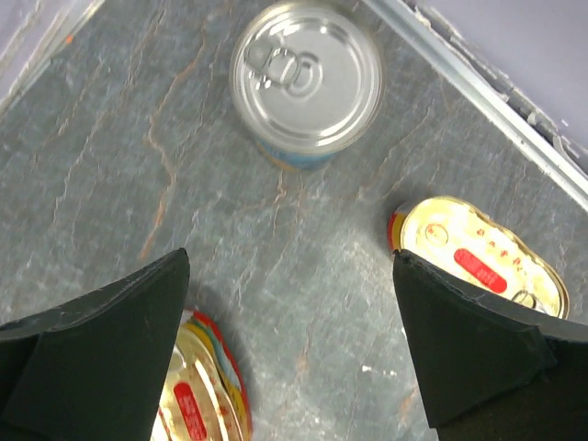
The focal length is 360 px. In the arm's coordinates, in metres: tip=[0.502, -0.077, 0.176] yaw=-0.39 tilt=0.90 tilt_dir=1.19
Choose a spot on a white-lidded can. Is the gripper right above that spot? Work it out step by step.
White-lidded can: pixel (307, 64)
Going straight down, the gripper lands at: (292, 243)
Gap right in the picture ≈ 0.008 m
Gap up in the picture ≈ 0.103 m
Picture right, in the arm's axes = (cos(yaw), sin(yaw)) = (cos(-0.39), sin(-0.39)) = (0.925, -0.380)
Picture up, in the arm's axes = (-sin(yaw), cos(yaw)) = (0.380, 0.925)
Move = gap right · picture right + gap up · picture up = 0.008 · (0.925, -0.380) + 0.103 · (0.380, 0.925) = (0.047, 0.092) m
Target = tip + move = (0.502, -0.077) + (0.047, 0.092) = (0.549, 0.015) m
Distance to move = √(0.047² + 0.092²) = 0.103 m
Lined up (within 0.02 m)? 0.103 ≥ 0.02, so no
